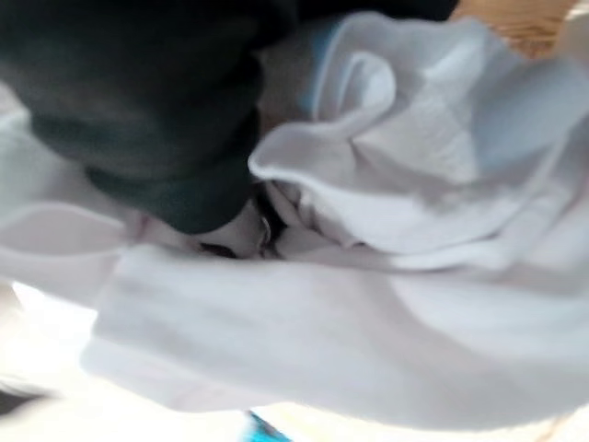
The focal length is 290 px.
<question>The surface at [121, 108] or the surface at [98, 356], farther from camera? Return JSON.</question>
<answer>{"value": "surface at [98, 356]"}</answer>
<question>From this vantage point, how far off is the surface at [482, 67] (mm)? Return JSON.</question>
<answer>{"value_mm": 84}</answer>
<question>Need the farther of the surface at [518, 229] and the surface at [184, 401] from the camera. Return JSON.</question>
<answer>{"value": "surface at [184, 401]"}</answer>
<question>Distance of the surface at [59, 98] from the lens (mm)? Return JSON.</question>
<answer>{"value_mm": 63}</answer>
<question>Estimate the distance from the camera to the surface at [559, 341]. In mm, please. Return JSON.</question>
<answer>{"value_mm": 83}</answer>
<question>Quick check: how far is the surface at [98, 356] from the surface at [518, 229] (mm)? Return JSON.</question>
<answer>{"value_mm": 139}</answer>
